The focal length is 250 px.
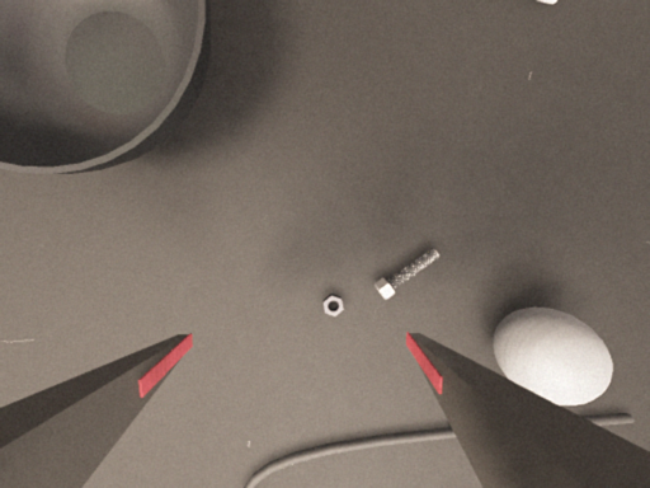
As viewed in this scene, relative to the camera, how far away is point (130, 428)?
187 millimetres

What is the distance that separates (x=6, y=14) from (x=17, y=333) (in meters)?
0.200

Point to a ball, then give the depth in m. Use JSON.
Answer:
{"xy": [552, 355], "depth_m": 0.141}

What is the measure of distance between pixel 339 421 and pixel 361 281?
0.358 feet

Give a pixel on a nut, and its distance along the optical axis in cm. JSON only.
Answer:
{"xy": [333, 310], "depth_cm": 18.0}

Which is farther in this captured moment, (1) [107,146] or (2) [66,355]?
(2) [66,355]

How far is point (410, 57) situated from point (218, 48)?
127 millimetres

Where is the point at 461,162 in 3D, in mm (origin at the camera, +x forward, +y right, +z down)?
(178, 96, -58)

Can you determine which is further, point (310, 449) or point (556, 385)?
point (310, 449)

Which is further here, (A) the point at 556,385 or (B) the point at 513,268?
(B) the point at 513,268

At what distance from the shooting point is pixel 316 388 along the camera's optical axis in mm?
190

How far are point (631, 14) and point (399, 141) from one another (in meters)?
0.181

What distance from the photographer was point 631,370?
19.8cm

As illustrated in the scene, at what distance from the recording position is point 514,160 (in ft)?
0.590

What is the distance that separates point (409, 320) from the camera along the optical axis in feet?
0.615

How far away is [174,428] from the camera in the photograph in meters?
0.188

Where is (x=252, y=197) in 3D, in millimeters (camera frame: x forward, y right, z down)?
(175, -51, -32)

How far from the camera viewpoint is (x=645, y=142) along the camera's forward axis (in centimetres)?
18.2

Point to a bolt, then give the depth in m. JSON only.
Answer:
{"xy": [405, 273], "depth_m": 0.175}

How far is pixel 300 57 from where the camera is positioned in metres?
0.168
